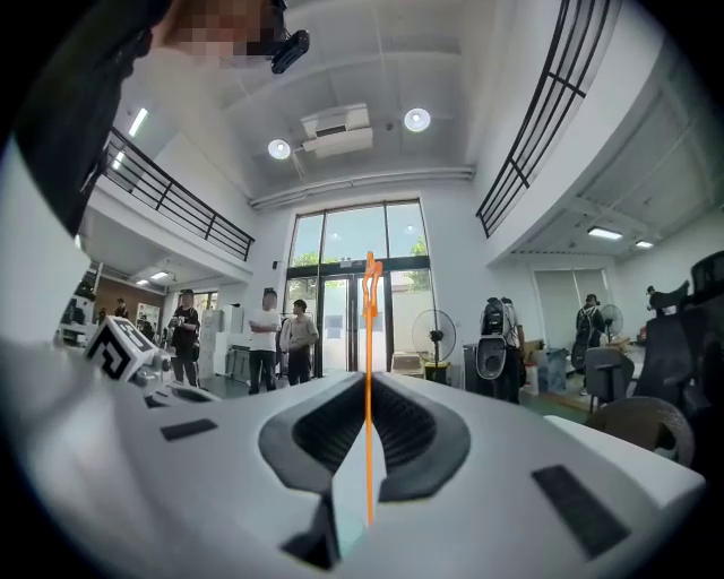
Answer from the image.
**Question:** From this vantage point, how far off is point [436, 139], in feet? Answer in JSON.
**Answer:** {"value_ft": 11.8}

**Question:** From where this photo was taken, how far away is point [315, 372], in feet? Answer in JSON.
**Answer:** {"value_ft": 11.9}

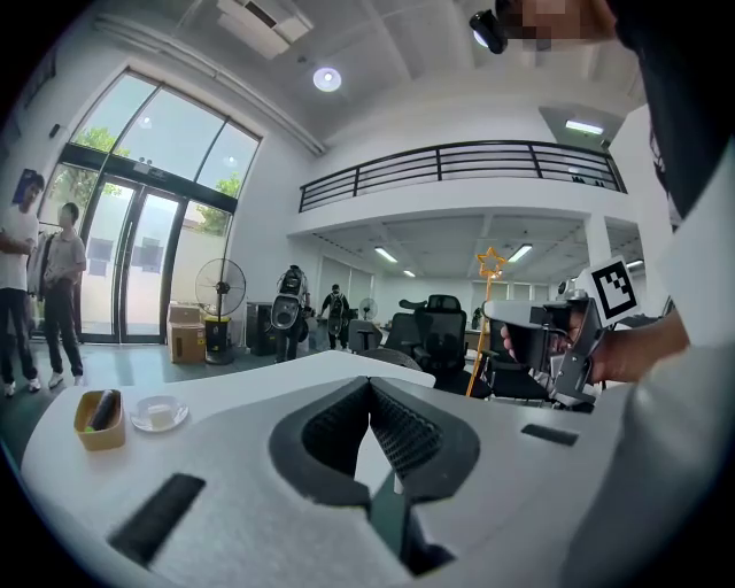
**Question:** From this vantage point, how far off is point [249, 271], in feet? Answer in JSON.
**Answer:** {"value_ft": 10.2}

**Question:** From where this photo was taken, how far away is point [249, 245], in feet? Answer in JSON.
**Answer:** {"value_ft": 10.0}

